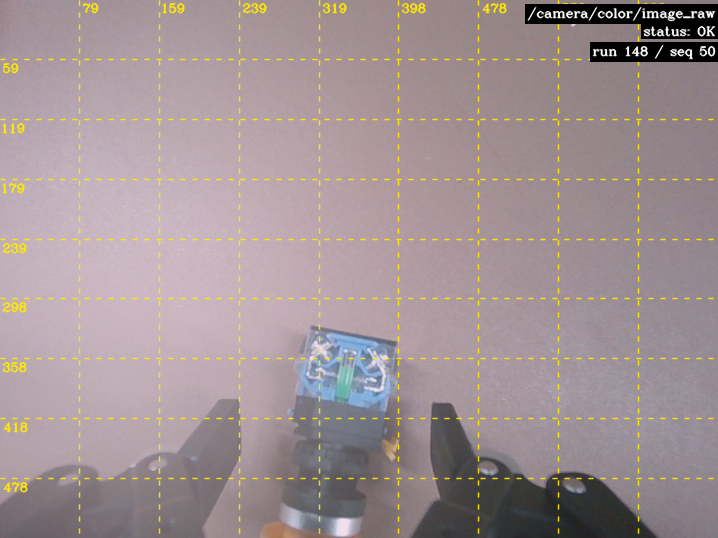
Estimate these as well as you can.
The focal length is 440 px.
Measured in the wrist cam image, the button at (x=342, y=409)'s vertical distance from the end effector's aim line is 1.9 cm up.
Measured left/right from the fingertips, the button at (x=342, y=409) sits 0.4 cm right.
